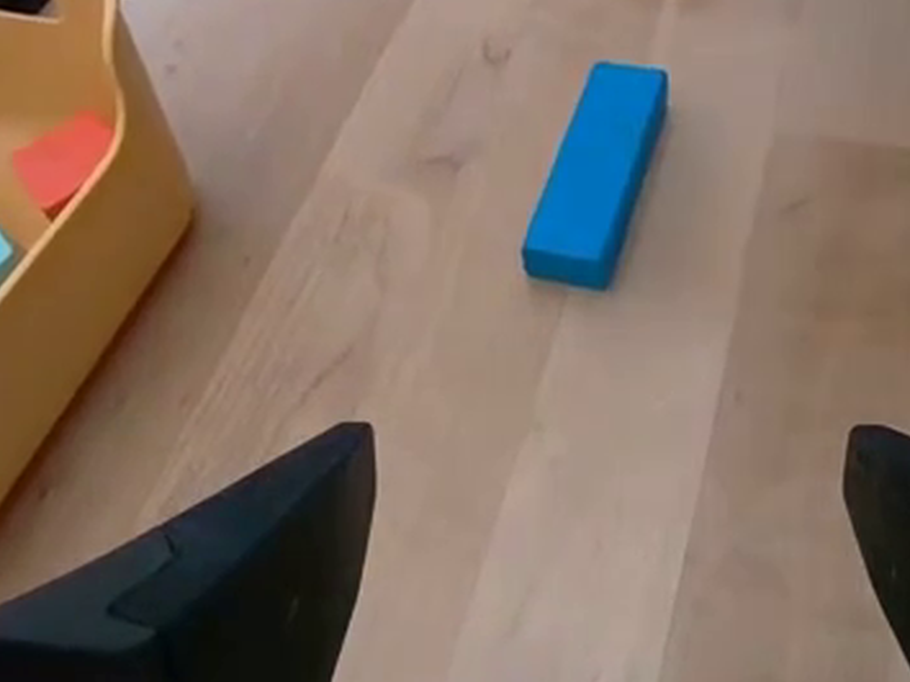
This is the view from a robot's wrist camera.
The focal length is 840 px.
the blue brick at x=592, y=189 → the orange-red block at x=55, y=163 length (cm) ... 16
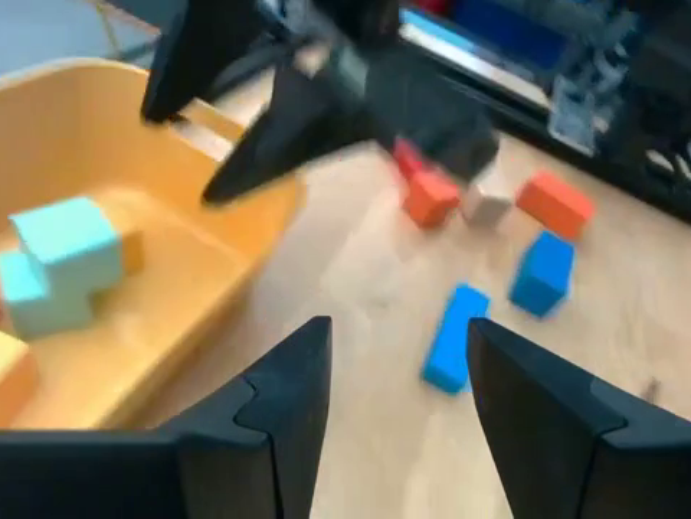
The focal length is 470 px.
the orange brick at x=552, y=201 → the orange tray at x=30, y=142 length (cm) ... 38
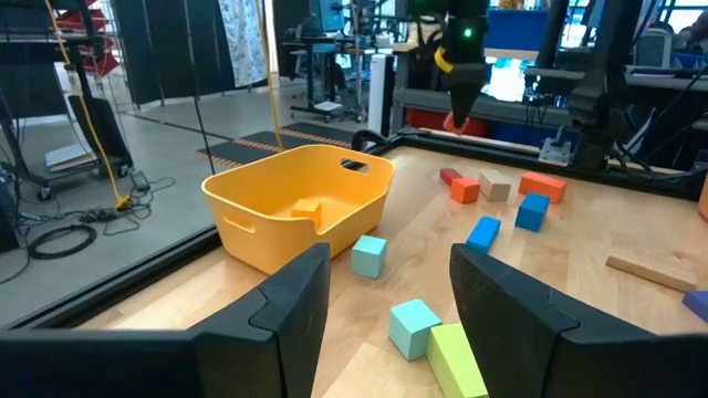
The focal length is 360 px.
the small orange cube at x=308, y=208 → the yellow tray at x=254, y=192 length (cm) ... 8
